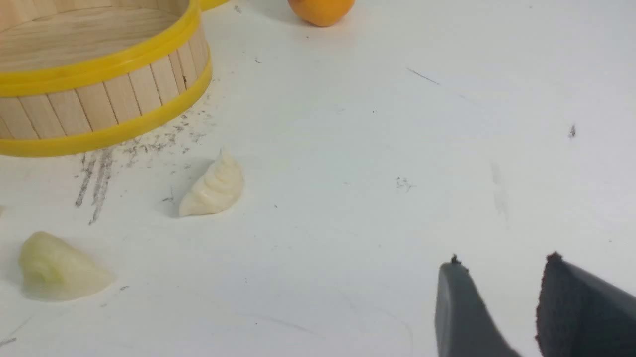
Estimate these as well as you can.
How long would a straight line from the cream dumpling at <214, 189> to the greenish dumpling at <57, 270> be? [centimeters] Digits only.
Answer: 9.9
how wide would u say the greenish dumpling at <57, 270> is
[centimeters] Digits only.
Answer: 3.2
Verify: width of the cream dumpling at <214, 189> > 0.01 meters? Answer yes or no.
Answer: Yes.
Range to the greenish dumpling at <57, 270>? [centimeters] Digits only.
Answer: 24.7
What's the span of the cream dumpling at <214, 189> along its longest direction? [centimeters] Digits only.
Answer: 4.5
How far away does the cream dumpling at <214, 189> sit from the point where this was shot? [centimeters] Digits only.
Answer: 29.6
